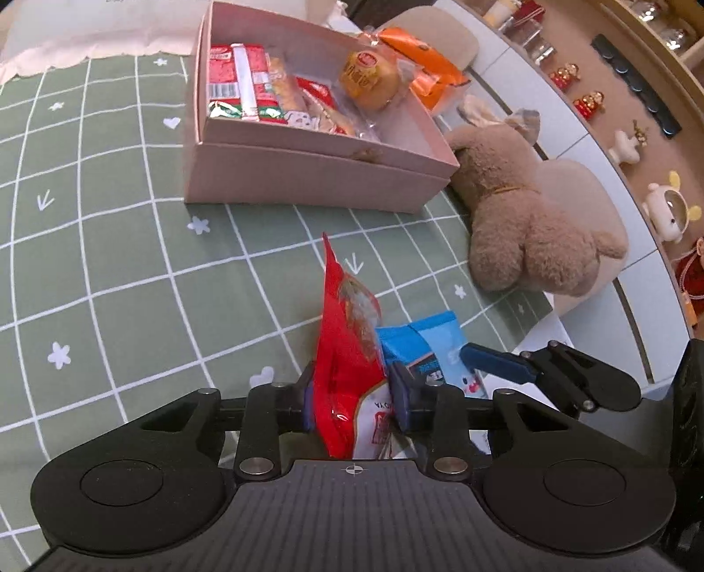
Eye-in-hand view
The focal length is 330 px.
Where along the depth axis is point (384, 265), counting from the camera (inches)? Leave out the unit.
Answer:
9.7
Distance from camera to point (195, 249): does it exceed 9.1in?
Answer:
no
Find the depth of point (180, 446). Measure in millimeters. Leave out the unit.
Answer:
61
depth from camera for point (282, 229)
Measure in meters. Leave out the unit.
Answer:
0.211
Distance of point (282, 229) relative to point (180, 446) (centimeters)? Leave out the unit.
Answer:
16.8
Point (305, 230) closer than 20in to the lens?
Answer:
yes
